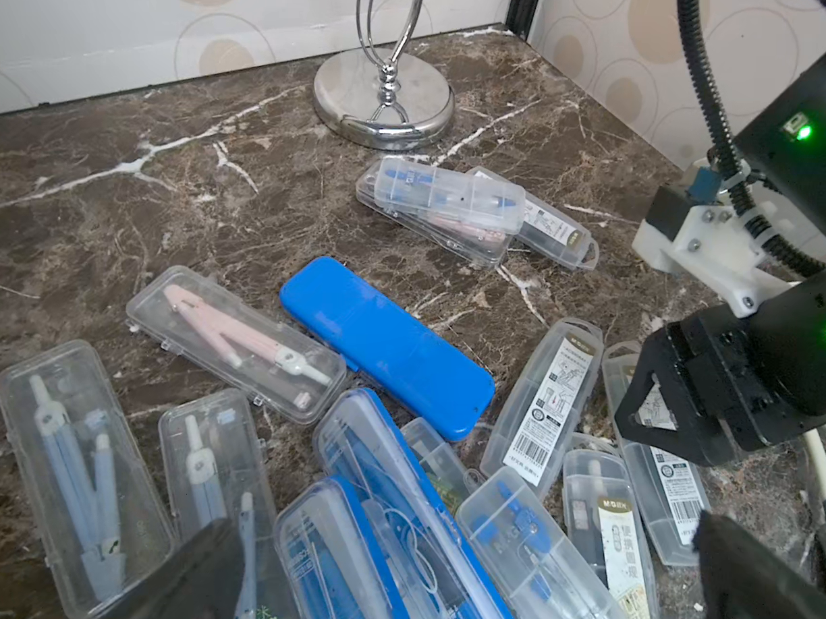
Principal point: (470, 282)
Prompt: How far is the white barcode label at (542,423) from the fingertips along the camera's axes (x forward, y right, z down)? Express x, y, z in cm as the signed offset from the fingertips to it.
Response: (19.6, 4.8, 3.2)

